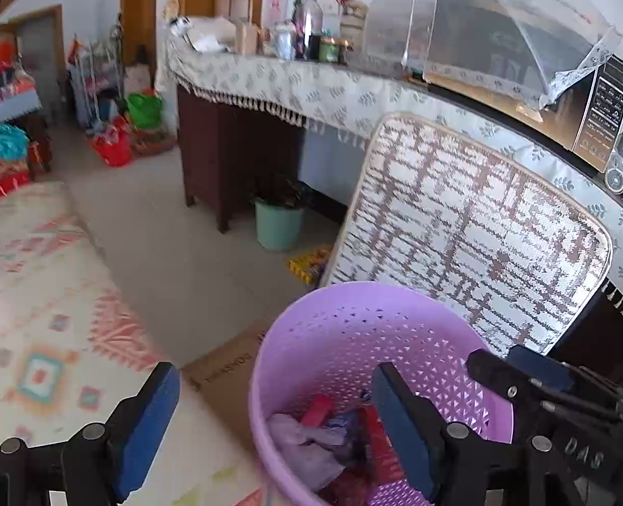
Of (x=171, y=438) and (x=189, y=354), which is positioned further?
(x=189, y=354)

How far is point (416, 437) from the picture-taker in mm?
72

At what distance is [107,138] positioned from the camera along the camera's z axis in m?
2.006

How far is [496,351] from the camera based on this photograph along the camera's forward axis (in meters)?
0.413

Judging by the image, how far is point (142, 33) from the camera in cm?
248.2

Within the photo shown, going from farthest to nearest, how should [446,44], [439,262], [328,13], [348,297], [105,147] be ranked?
[105,147], [328,13], [446,44], [439,262], [348,297]

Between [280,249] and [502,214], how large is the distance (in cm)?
118.5

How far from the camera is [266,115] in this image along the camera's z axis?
134.2cm

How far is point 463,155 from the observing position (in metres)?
0.395

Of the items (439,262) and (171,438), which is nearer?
(171,438)

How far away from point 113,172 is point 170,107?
824mm

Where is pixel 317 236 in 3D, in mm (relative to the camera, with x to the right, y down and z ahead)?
(29, -87, 1617)

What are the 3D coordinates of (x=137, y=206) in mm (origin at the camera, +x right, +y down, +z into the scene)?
(-1030, -302, 1674)

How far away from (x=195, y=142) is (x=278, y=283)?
772mm

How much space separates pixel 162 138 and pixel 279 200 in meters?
1.652

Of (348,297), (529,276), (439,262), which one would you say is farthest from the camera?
(439,262)

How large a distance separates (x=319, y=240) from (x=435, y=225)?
115.5 centimetres

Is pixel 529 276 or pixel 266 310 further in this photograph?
pixel 266 310

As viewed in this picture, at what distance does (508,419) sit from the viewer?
0.610ft

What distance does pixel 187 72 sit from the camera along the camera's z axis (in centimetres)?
114.2

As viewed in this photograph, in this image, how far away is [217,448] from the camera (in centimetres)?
16.6

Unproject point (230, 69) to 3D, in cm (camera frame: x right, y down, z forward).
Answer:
(-27.4, -68.1, 98.9)

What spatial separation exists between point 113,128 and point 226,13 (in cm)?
134.0
